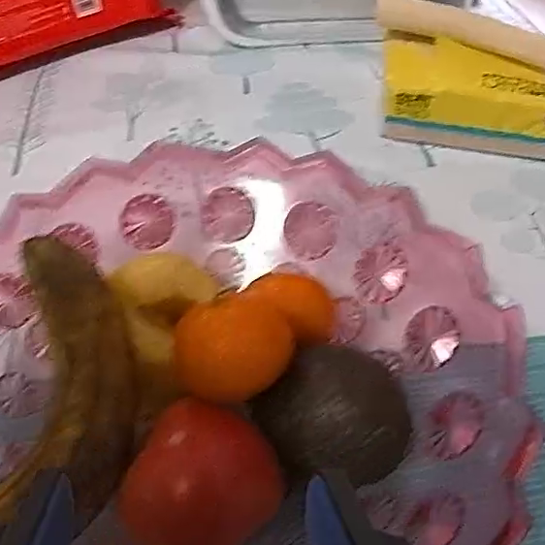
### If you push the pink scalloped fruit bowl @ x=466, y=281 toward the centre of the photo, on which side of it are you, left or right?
right

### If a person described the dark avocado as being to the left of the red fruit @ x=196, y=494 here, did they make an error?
yes

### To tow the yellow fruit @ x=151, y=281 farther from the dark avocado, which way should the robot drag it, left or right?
left

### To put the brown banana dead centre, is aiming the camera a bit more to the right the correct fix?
no

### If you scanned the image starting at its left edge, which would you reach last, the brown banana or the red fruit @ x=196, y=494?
the red fruit

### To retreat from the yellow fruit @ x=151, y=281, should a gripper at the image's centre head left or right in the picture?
right

